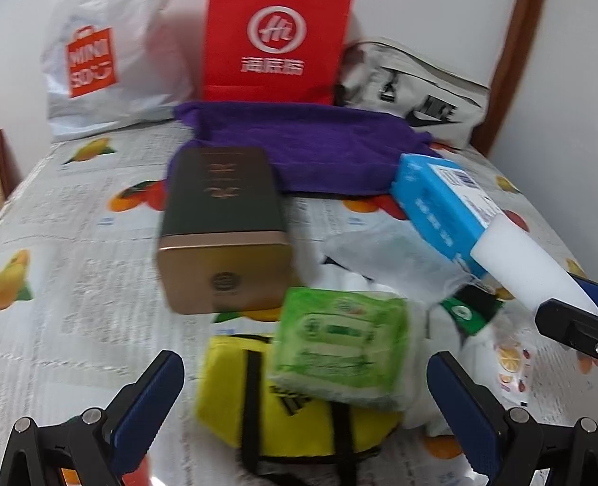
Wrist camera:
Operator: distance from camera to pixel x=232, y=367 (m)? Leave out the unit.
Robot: 0.140
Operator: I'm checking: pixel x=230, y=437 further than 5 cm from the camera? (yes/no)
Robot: yes
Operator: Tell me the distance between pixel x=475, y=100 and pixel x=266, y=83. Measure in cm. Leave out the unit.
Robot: 44.5
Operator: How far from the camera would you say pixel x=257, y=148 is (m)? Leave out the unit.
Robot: 0.236
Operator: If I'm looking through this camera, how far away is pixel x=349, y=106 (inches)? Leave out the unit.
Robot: 20.6
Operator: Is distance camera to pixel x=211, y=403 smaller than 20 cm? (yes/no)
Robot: yes
